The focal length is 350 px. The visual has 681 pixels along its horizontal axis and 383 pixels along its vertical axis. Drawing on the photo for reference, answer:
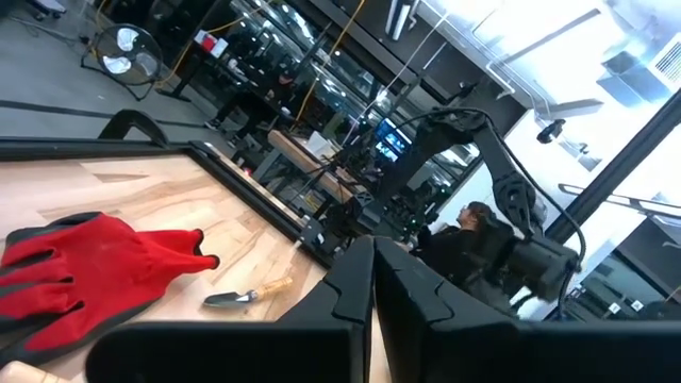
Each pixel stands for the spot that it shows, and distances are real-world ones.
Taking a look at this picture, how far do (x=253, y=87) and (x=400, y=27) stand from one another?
166.2cm

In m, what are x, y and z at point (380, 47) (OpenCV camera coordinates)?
(0.419, -1.645, 3.842)

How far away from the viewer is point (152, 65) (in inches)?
121.63

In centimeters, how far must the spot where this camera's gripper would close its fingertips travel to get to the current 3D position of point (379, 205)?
63.9

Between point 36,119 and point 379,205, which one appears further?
point 36,119

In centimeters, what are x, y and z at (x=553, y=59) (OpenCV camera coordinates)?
(183.2, -117.7, 296.5)

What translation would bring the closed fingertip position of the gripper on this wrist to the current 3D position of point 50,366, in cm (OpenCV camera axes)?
(-21.0, 9.9, 12.4)

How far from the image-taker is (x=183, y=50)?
3.599m

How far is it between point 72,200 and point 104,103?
2.792m

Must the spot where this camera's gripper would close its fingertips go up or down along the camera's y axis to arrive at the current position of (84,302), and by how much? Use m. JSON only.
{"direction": "down", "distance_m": 0.064}

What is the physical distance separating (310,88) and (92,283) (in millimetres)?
3797

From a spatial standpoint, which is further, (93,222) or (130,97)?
(130,97)

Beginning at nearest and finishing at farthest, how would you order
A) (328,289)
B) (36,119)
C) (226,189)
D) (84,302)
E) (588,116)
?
(328,289)
(84,302)
(226,189)
(36,119)
(588,116)

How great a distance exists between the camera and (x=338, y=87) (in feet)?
12.744

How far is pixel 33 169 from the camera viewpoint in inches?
14.88

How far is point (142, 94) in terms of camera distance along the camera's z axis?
3.201 meters

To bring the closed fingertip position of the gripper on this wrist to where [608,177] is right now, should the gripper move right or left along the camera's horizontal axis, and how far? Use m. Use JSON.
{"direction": "right", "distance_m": 0.505}

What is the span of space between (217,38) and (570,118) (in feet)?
11.858

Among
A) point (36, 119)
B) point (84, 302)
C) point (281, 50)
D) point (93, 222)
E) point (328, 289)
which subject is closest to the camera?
point (328, 289)

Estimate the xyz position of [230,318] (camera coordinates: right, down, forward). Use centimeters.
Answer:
(-13.1, 14.4, 39.9)

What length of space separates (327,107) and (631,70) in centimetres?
265.7

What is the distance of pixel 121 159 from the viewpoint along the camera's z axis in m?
0.524

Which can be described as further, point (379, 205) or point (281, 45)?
point (281, 45)

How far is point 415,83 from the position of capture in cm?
381.1

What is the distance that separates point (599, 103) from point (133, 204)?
351.3 centimetres

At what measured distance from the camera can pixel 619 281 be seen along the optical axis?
10.745 ft

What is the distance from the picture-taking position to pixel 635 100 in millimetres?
2234
